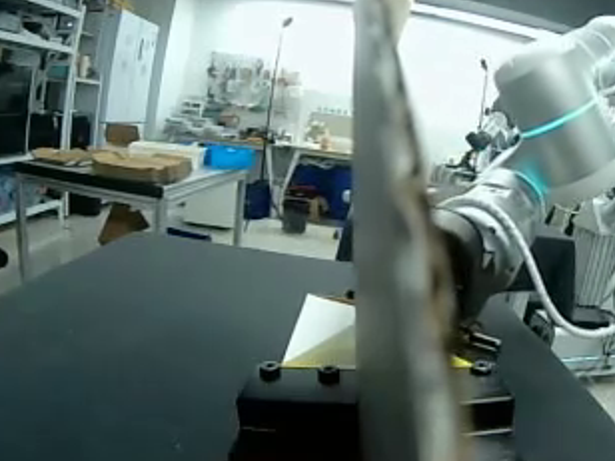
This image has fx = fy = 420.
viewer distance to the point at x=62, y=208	120 in
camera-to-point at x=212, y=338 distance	18 in
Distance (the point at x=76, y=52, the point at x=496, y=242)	135 in
